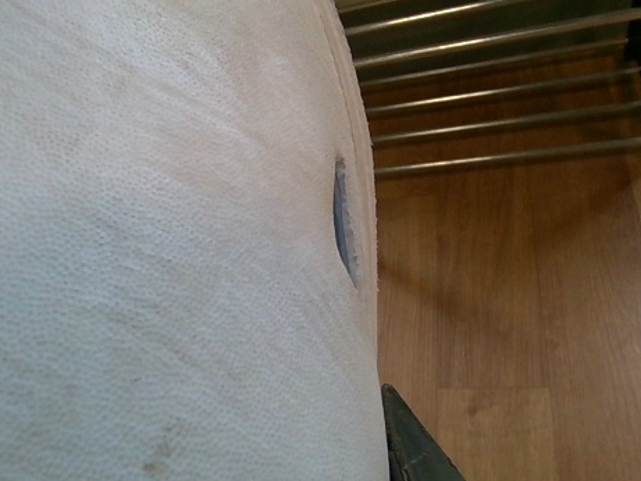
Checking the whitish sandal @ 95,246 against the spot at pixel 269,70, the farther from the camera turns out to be the spot at pixel 269,70.
